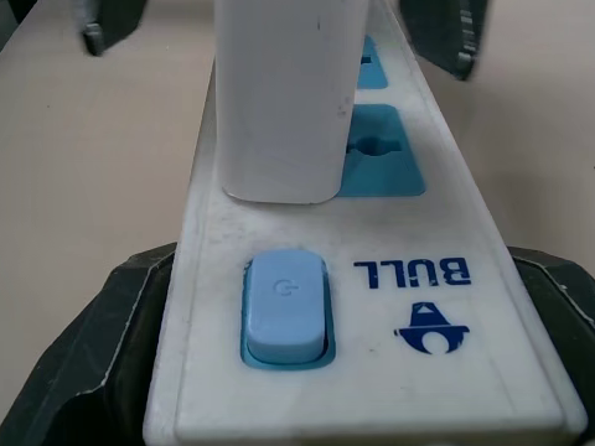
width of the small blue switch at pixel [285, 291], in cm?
1.1 cm

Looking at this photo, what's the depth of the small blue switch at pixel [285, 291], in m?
0.067 m

